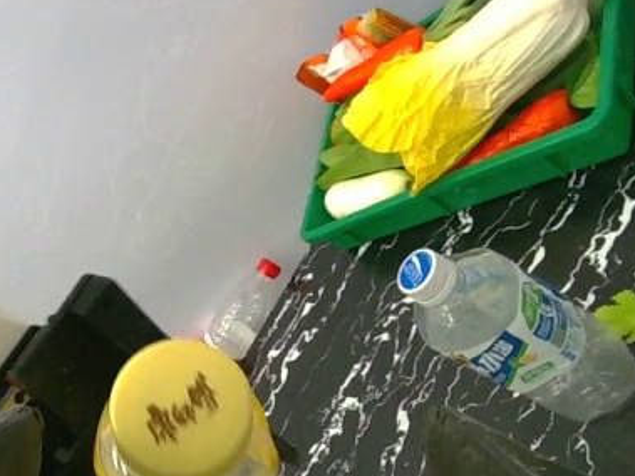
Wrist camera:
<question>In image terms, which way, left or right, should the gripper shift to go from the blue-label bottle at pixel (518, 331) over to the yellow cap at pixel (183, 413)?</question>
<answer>left</answer>
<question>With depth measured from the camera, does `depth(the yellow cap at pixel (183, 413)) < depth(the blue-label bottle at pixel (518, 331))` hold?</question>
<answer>yes</answer>
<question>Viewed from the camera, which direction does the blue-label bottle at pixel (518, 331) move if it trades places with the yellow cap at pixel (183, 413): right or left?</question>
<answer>left</answer>
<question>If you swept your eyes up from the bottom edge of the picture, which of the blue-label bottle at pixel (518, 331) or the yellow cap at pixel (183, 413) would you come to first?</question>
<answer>the yellow cap</answer>
